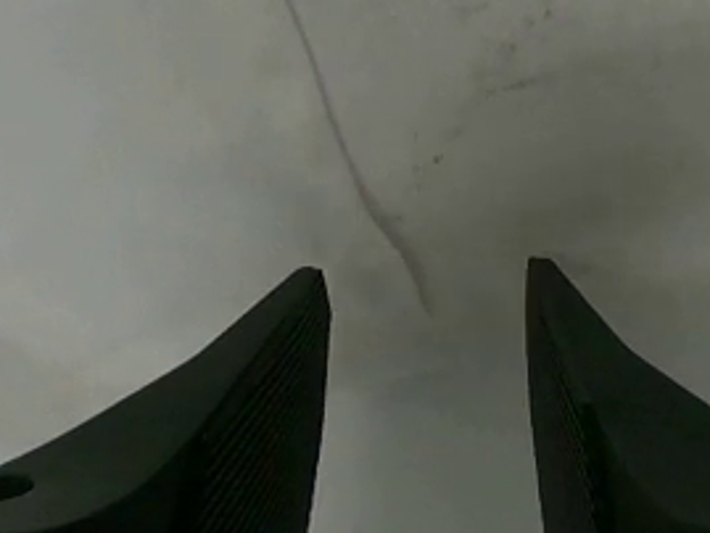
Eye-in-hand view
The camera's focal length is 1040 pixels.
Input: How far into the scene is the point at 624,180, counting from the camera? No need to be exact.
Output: 143 millimetres
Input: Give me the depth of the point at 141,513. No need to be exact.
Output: 73 millimetres
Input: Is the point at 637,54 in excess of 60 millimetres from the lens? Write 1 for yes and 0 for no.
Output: 1
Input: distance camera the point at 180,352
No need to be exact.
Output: 188 millimetres
